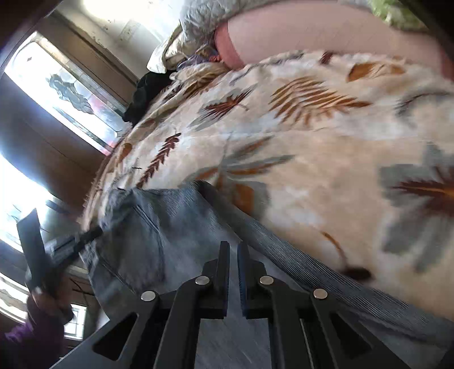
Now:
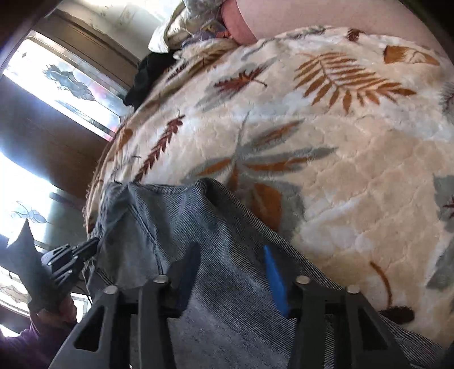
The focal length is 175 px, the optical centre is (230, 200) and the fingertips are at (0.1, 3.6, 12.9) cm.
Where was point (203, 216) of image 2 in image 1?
[197, 208]
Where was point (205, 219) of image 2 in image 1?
[199, 210]
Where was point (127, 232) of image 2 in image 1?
[131, 227]
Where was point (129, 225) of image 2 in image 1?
[134, 221]
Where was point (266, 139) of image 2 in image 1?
[244, 152]
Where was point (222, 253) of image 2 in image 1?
[212, 233]
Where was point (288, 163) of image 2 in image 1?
[260, 168]
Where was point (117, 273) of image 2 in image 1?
[120, 261]
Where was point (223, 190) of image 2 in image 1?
[211, 189]
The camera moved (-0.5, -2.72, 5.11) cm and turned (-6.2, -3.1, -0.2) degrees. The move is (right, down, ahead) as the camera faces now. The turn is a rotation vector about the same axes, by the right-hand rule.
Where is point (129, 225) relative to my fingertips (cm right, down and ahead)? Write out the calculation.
In image 1: (134, 221)
Lens distortion: large, but it has little effect on this depth
Corrected for the turn = (134, 221) rotated by (6.2, 3.1, 0.2) degrees = (147, 201)
Parallax in y = 201 − 225 = -24 px
Pixels from centre = 201 − 200 = 1 px
Depth = (focal length × move down − pixels from centre × move ahead) / parallax = (175 × (-2.72) − 1 × 5.11) / (-24) = (-476 − 5.11) / (-24) = -481.11 / (-24) = 20.0 cm
Right of the camera ≈ -13.2 cm
Down from the camera ≈ 3.3 cm
From the fingertips = (right, down, depth) − fingertips = (-13.2, 3.3, 20.0) − (0.1, 3.6, 12.9) = (-13.3, -0.3, 7.1) cm
Would closing now pinch that exact spot? no
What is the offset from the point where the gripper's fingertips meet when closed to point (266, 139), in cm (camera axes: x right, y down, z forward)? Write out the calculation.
In image 1: (244, 152)
Lens distortion: small
Corrected for the turn = (244, 152) rotated by (6.2, 3.1, 0.2) degrees = (254, 131)
Parallax in x = 254 − 266 = -12 px
Pixels from centre = 254 − 230 = 24 px
Depth = (focal length × move right − pixels from centre × move ahead) / parallax = (175 × (-0.5) − 24 × 5.11) / (-12) = (-87.5 − 122.64) / (-12) = -210.14 / (-12) = 17.5 cm
Right of the camera ≈ 3.8 cm
Down from the camera ≈ -6.5 cm
From the fingertips = (right, down, depth) − fingertips = (3.8, -6.5, 17.5) − (0.1, 3.6, 12.9) = (3.7, -10.1, 4.6) cm
Would closing now pinch that exact spot? no
